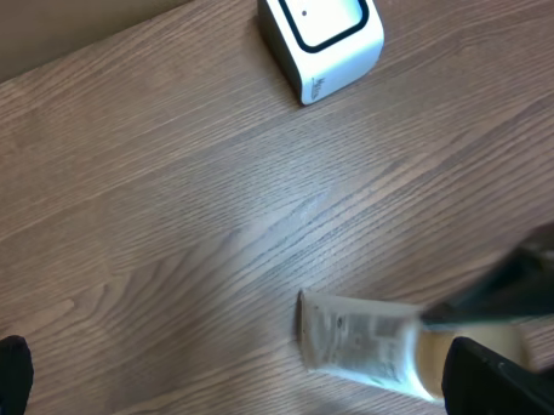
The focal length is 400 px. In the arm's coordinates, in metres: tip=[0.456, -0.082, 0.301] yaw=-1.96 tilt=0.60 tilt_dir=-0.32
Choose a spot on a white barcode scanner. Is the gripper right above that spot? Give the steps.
White barcode scanner: at (321, 34)
Spot straight below the gripper: (240, 295)
Error right in the picture ~ 0.073 m
Error up in the picture ~ 0.239 m
Picture right, in the arm's axes = (cos(yaw), sin(yaw)) = (cos(-1.96), sin(-1.96)) = (-0.379, -0.925)
Picture up, in the arm's axes = (-sin(yaw), cos(yaw)) = (0.925, -0.379)
Move = error right * picture right + error up * picture up = 0.073 * (-0.379, -0.925) + 0.239 * (0.925, -0.379) = (0.193, -0.158) m
Target = tip + move = (0.456, -0.082) + (0.193, -0.158) = (0.649, -0.240) m
Length of the move = sqrt(0.193**2 + (-0.158)**2) = 0.249 m
Lined up (within 0.02 m)? 0.249 >= 0.02, so no
